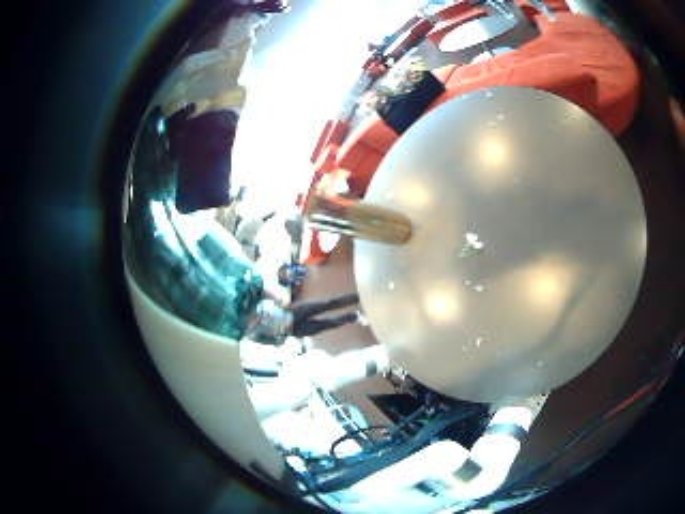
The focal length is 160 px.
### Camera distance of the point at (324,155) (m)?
2.160m

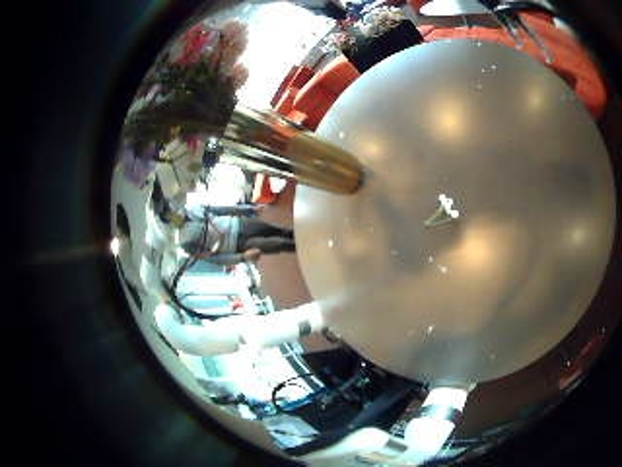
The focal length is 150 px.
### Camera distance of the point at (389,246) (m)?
0.274m

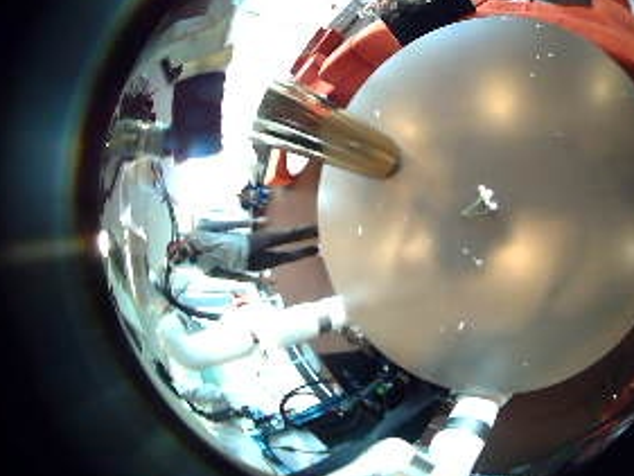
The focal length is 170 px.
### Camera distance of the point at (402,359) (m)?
0.317m

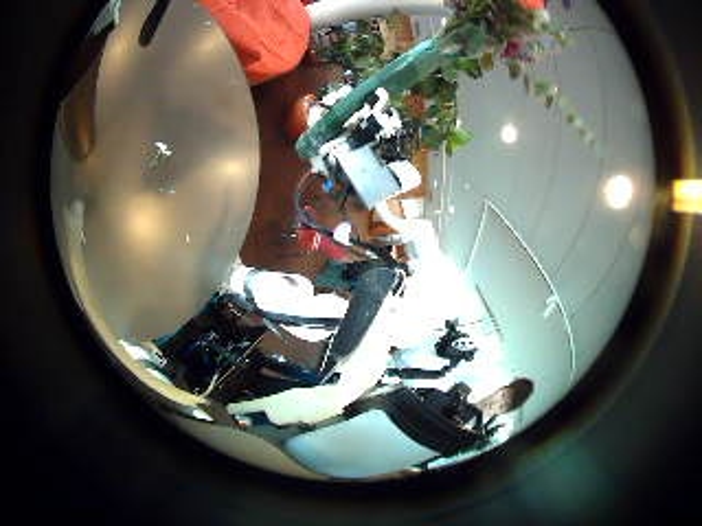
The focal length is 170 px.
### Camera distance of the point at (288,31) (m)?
1.378m

